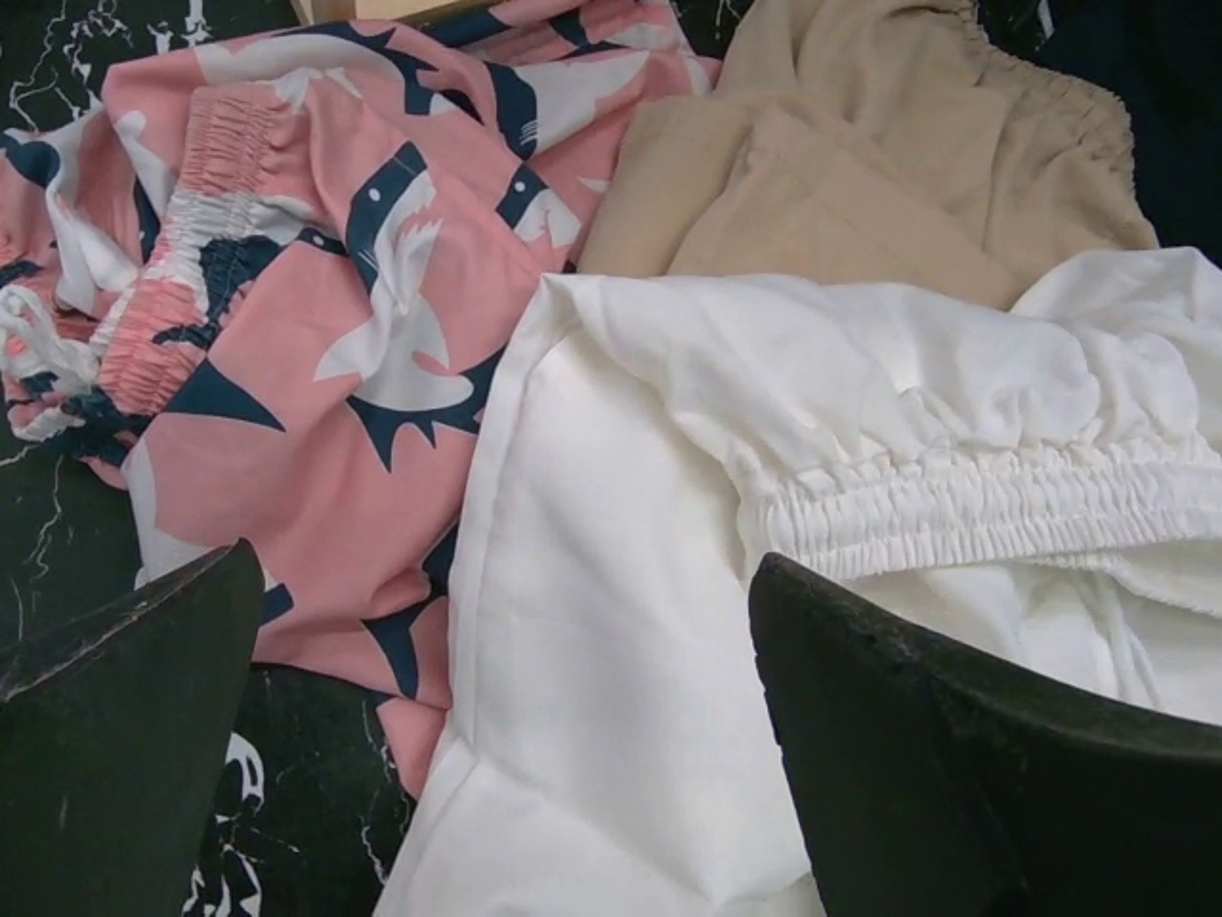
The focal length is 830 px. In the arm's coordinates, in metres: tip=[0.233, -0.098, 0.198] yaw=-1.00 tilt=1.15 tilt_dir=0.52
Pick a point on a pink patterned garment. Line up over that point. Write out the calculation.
Pink patterned garment: at (249, 344)
Spot straight below the gripper: (461, 625)
Offset right in the picture ~ -0.073 m
Offset up in the picture ~ 0.090 m
Picture right, in the arm's axes = (cos(yaw), sin(yaw)) = (cos(-1.00), sin(-1.00)) = (0.540, -0.841)
Picture up, in the arm's axes = (-sin(yaw), cos(yaw)) = (0.841, 0.540)
Move = offset right * picture right + offset up * picture up = -0.073 * (0.540, -0.841) + 0.090 * (0.841, 0.540) = (0.036, 0.110) m
Goal = tip + move = (0.233, -0.098) + (0.036, 0.110) = (0.269, 0.012) m
Distance to move = sqrt(0.036**2 + 0.110**2) = 0.116 m
Lined up before moving (within 0.02 m)? 0.116 >= 0.02, so no
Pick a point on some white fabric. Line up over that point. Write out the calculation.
White fabric: at (1047, 469)
Spot straight below the gripper: (461, 625)
Offset right in the picture ~ 0.190 m
Offset up in the picture ~ 0.050 m
Picture right, in the arm's axes = (cos(yaw), sin(yaw)) = (cos(-1.00), sin(-1.00)) = (0.540, -0.841)
Picture up, in the arm's axes = (-sin(yaw), cos(yaw)) = (0.841, 0.540)
Move = offset right * picture right + offset up * picture up = 0.190 * (0.540, -0.841) + 0.050 * (0.841, 0.540) = (0.145, -0.133) m
Goal = tip + move = (0.233, -0.098) + (0.145, -0.133) = (0.378, -0.231) m
Distance to move = sqrt(0.145**2 + (-0.133)**2) = 0.197 m
Lined up before moving (within 0.02 m)? 0.197 >= 0.02, so no
